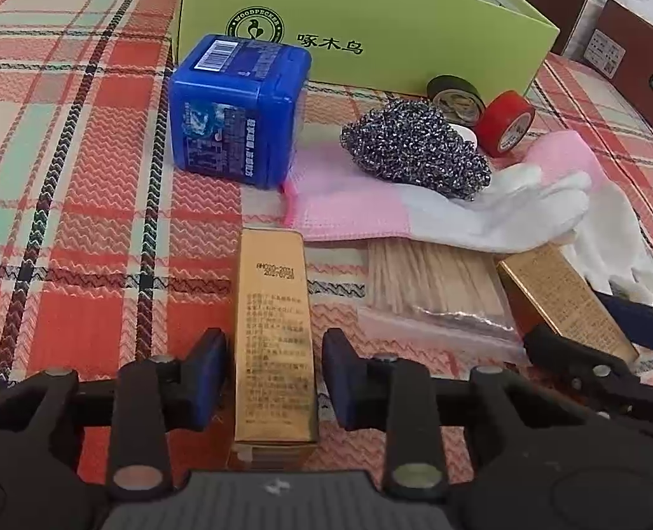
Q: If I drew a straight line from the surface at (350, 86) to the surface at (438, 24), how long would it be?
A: 0.08 m
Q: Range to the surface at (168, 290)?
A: 0.18 m
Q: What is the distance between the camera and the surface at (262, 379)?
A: 0.13 m
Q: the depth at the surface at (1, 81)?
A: 0.22 m
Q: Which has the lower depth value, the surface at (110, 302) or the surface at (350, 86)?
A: the surface at (110, 302)
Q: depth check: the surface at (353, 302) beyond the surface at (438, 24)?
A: nope
